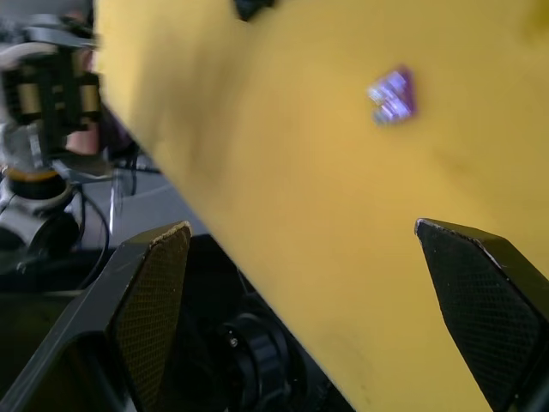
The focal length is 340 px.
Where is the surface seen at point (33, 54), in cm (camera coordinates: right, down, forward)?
(-16.6, -10.3, 22.9)

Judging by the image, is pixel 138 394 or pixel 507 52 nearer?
pixel 138 394

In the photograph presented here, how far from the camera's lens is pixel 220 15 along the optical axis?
24.4 cm

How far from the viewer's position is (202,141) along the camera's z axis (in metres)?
0.272

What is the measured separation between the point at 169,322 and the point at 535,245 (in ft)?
0.345

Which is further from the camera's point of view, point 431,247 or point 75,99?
point 75,99

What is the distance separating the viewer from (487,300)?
7.0 cm

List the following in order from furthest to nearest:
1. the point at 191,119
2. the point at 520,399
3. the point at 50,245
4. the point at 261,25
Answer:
the point at 50,245 → the point at 191,119 → the point at 261,25 → the point at 520,399

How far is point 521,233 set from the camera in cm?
10.1

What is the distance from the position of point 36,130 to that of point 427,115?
0.248 m

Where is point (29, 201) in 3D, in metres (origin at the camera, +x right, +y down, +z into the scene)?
(-0.297, -0.004, 0.404)

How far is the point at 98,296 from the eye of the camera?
0.062 meters

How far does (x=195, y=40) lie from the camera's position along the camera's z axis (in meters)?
0.277

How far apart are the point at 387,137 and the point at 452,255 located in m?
0.069

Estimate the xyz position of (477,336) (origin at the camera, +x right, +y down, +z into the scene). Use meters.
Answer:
(0.046, 0.030, 0.075)

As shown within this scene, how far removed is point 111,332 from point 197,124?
241 mm

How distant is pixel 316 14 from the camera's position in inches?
6.66

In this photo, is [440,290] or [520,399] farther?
[440,290]

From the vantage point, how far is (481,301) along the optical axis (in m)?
0.072

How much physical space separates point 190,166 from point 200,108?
50 mm

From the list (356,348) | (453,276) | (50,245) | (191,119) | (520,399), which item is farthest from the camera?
(50,245)

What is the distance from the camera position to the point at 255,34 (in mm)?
211

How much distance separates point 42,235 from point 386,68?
0.459 metres
